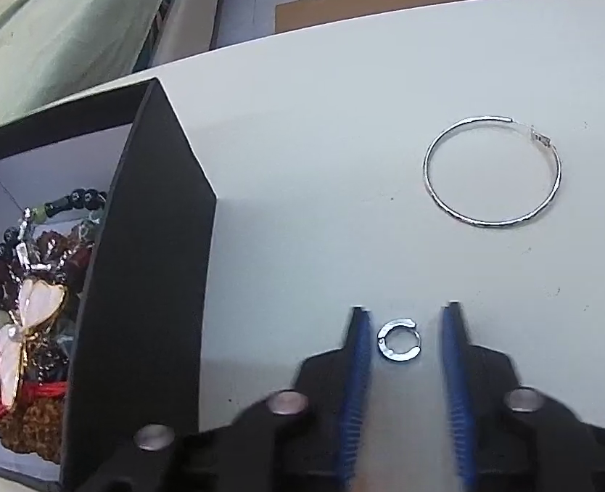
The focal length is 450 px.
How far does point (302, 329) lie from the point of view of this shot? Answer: Around 5.3 inches
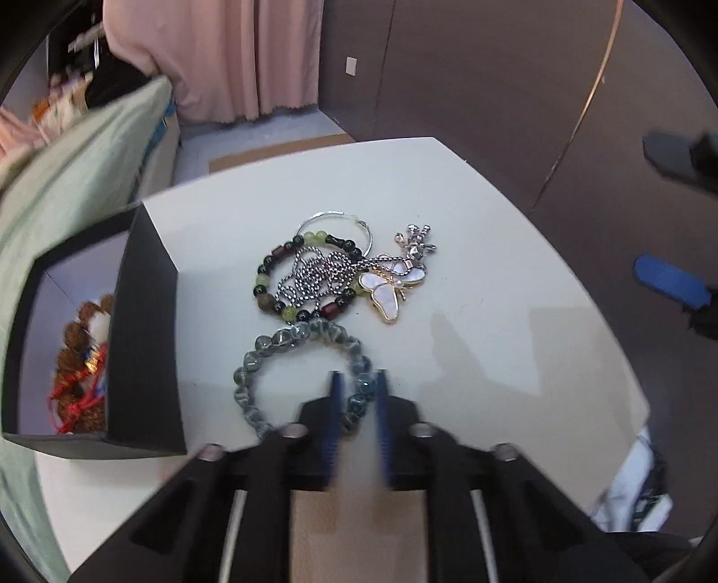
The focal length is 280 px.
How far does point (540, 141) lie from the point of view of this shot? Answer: Around 16.2 inches
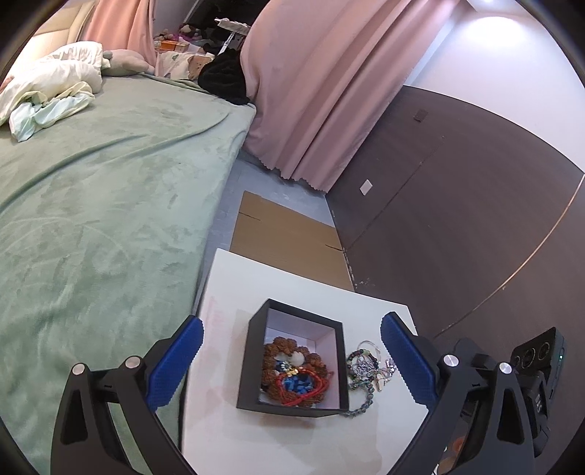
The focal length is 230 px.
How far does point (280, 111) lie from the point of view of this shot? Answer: Around 52.9 inches
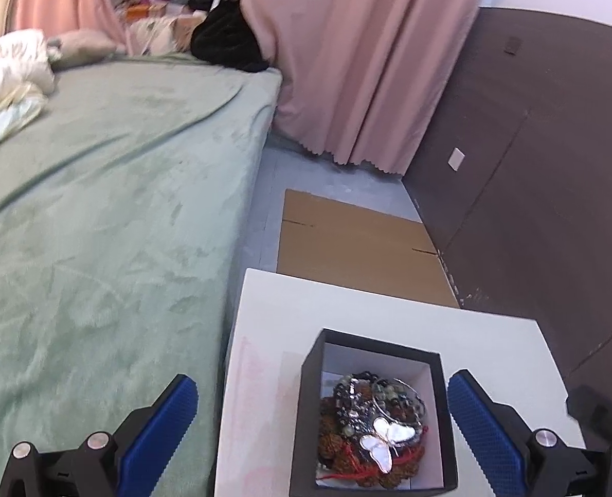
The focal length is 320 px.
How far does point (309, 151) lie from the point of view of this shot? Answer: Around 67.9 inches
